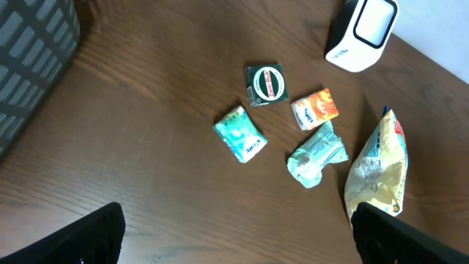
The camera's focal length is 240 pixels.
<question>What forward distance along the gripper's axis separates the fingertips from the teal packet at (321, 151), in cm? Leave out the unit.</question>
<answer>27.5</answer>
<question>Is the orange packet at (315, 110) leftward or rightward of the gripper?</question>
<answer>right</answer>
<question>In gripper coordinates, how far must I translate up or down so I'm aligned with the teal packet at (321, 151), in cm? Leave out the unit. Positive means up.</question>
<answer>-13.2</answer>
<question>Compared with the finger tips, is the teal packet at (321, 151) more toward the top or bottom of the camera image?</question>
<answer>Top.</answer>
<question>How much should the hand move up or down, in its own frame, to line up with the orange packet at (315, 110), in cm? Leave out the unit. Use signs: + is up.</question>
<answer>-7.5</answer>
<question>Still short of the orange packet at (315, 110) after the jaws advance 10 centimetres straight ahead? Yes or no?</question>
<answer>Yes.</answer>
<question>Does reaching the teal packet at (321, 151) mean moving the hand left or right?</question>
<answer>right</answer>
